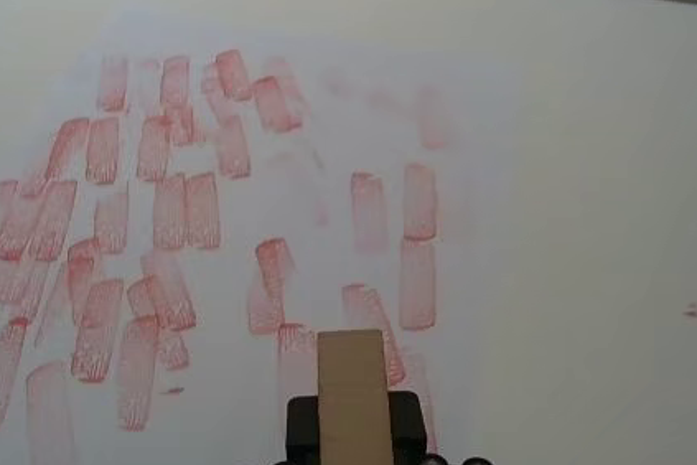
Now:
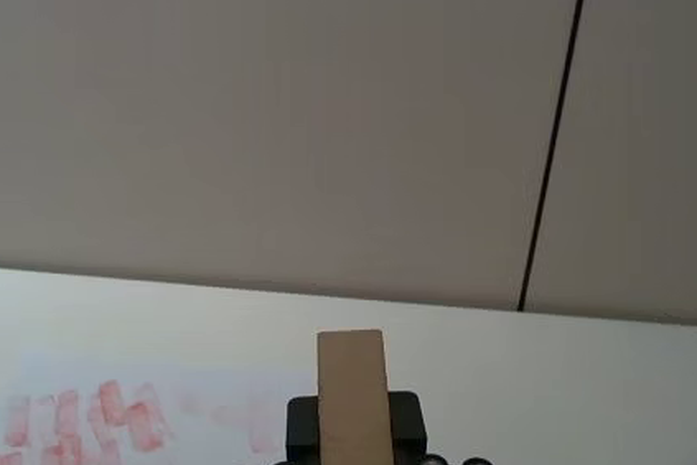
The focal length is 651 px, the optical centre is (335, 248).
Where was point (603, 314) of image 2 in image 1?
out of view
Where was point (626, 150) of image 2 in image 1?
out of view
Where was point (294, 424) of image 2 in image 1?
on the gripper
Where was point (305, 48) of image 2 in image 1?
out of view
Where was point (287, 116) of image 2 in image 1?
out of view
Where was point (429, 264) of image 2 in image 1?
out of view
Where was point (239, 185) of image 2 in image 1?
out of view
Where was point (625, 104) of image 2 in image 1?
out of view
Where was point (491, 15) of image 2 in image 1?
out of view
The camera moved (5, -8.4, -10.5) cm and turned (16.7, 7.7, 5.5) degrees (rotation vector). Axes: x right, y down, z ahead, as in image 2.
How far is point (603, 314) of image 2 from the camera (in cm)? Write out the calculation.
Match in image 1: out of view, so can't triangulate
Depth by eye: about 50.9 cm
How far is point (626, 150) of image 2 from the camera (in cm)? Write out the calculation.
Match in image 1: out of view, so can't triangulate
Depth by eye: about 43.3 cm
